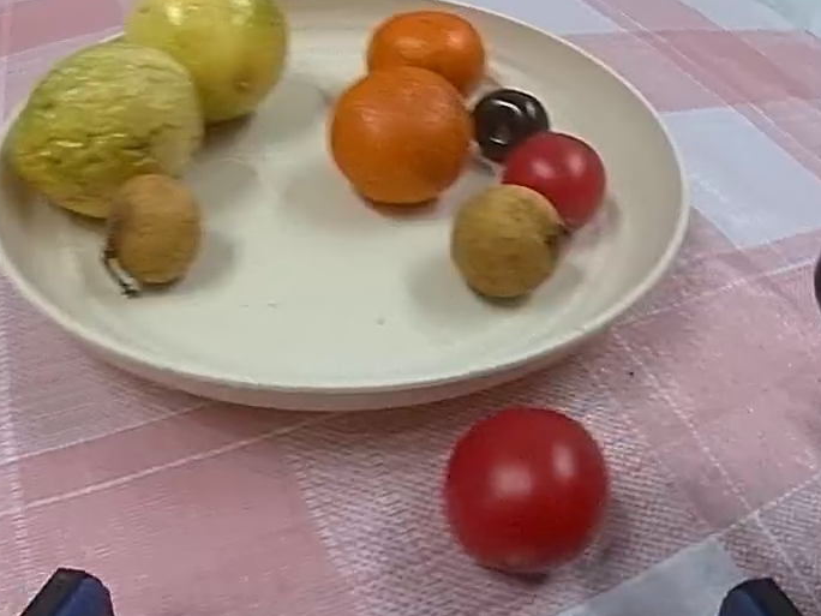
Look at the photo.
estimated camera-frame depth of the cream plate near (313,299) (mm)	183
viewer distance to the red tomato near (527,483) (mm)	126
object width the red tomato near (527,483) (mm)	30
